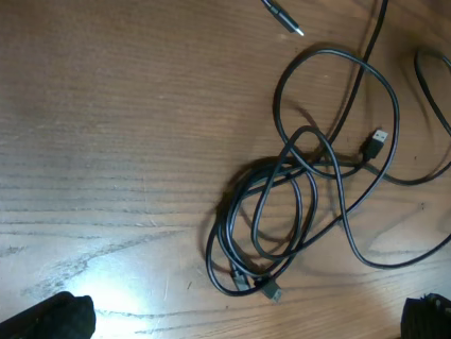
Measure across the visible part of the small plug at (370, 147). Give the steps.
True size ~ 3.3 cm
Opposite edges: (363, 158), (383, 132)
Size in pixels = sqrt((383 - 363)**2 + (158 - 132)**2) = 33 px
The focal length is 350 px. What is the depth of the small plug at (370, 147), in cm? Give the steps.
Distance from the camera = focal length * true size / size in pixels = 350 * 3.3 / 33 = 35.0 cm
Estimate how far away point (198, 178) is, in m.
0.263
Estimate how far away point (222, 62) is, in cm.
24.9
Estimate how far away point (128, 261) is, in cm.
25.2
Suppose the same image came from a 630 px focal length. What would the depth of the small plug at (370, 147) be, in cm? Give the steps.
Distance from the camera = focal length * true size / size in pixels = 630 * 3.3 / 33 = 63.0 cm
